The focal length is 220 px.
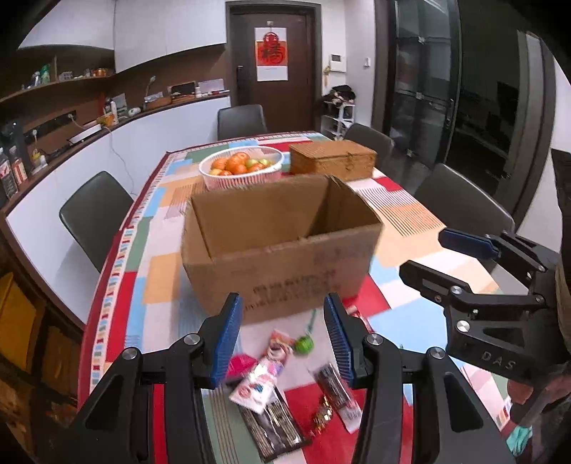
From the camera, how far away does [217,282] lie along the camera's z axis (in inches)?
8.83

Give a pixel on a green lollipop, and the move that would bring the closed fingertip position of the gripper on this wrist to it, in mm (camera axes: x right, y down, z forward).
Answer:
(303, 344), offset (27, 98, 133)

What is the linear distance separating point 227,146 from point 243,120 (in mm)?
720

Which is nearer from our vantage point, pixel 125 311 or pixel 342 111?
pixel 125 311

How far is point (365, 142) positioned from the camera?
2.765ft

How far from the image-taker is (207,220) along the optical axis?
0.33 m

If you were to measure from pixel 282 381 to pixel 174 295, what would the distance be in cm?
23.5

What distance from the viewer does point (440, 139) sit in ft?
3.69

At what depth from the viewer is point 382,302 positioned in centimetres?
32.9

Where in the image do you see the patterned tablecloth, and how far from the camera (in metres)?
(421, 232), 0.459 metres

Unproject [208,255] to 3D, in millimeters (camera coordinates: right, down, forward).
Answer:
(-133, 23, 374)

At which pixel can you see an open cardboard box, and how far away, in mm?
(282, 250), 217 mm

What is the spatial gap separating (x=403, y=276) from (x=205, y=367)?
129mm

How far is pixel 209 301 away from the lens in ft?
0.80

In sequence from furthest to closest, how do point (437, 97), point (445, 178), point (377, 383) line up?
point (437, 97) > point (445, 178) > point (377, 383)

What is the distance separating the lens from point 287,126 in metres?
2.31

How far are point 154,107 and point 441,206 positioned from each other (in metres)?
2.21

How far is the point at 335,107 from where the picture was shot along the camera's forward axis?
1906 mm

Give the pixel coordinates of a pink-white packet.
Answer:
(261, 382)

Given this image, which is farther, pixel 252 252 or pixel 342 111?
pixel 342 111

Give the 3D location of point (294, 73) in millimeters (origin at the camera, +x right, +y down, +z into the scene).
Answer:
(120, -1862, 1890)
